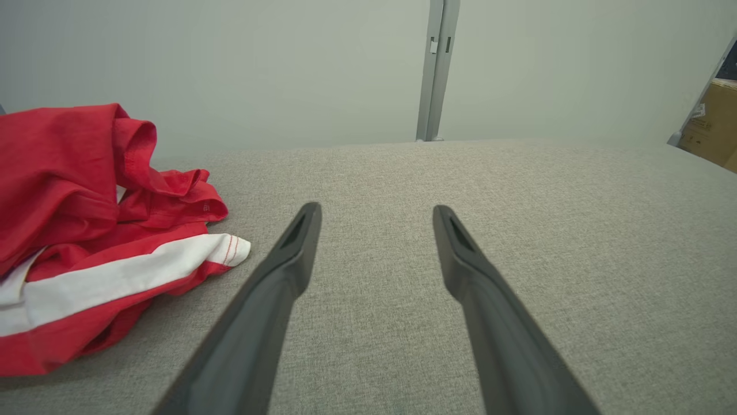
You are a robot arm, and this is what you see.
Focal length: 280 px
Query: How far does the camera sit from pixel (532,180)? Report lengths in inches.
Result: 13 inches
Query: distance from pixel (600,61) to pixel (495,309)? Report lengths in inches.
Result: 36 inches
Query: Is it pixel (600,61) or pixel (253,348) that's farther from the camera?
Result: Pixel (600,61)
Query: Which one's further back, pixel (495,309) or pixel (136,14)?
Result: Pixel (136,14)
